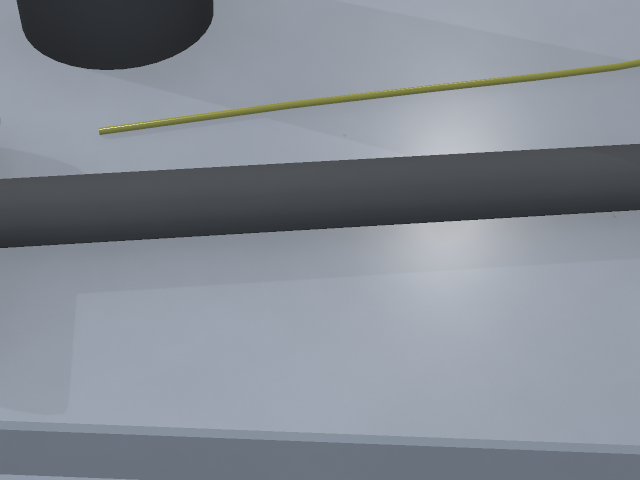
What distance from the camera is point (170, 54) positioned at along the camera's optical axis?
0.493 m

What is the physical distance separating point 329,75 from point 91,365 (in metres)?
0.179

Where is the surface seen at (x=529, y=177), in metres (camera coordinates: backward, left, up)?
(-0.406, -0.076, 0.023)

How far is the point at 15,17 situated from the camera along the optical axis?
0.514m

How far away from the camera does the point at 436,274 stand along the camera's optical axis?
40.4 centimetres

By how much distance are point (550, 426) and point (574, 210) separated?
3.67 inches

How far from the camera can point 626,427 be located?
0.357 meters

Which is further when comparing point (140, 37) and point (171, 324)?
point (140, 37)

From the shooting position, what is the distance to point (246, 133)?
1.502ft

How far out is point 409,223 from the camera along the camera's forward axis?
416 millimetres

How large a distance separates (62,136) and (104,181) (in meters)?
0.066

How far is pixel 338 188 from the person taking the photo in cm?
40.1

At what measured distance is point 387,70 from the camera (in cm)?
48.9

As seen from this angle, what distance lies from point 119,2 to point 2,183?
10.7cm

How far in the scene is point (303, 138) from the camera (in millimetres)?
456

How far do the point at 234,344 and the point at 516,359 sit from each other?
0.095 m

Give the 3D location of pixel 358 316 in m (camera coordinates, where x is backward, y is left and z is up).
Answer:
(-0.389, -0.013, -0.027)

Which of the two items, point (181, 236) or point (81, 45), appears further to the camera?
point (81, 45)

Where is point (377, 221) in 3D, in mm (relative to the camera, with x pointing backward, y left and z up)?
(-409, -21, 7)

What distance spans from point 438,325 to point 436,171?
5.7 cm

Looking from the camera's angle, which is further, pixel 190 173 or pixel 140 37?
pixel 140 37
